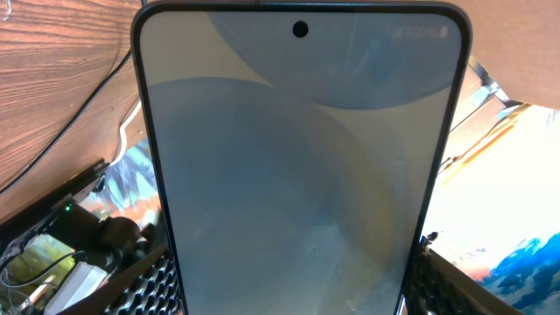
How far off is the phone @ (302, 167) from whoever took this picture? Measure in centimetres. 7.6 cm
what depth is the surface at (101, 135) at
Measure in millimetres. 500 mm
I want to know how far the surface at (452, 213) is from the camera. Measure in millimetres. 1101 mm
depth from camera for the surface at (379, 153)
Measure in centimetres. 7.3 cm
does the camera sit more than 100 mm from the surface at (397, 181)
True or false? false
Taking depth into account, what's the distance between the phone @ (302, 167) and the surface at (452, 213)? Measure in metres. 1.241 m
